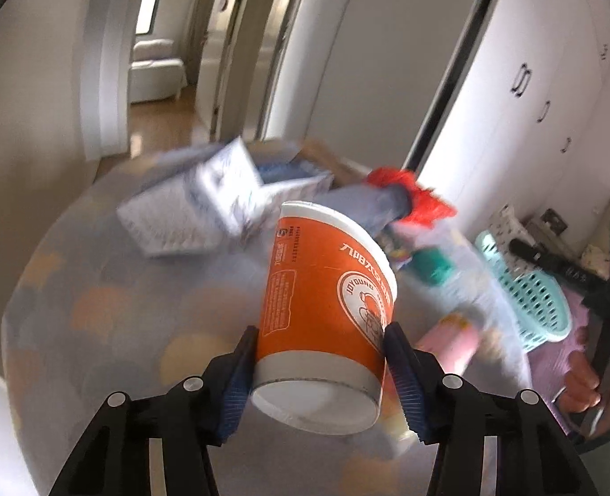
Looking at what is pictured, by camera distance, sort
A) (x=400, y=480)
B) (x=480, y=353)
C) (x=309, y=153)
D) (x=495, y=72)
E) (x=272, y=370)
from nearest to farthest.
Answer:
(x=272, y=370)
(x=400, y=480)
(x=480, y=353)
(x=309, y=153)
(x=495, y=72)

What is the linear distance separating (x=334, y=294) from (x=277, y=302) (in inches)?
0.90

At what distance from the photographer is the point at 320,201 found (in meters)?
0.230

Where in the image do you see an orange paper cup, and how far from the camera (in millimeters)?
(324,297), 102 millimeters

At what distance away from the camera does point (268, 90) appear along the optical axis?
93.3 cm

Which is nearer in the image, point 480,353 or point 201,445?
point 201,445

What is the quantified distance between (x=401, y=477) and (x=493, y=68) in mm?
856

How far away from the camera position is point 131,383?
0.438 ft

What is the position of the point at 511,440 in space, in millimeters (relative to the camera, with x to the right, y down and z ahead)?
(56, 53, 45)

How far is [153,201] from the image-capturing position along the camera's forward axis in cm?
16.8

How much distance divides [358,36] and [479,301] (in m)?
0.912

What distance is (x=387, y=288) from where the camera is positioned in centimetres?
12.5

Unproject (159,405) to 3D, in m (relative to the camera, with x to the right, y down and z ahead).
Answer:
(-0.047, 0.048, 0.066)

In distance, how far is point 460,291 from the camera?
283 mm

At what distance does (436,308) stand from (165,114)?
3.118m

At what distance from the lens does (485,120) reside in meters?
0.635

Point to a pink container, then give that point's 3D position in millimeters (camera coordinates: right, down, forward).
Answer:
(449, 346), at (103, 70, 168)

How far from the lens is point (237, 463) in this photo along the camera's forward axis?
0.123m

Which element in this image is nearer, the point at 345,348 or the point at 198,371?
the point at 345,348
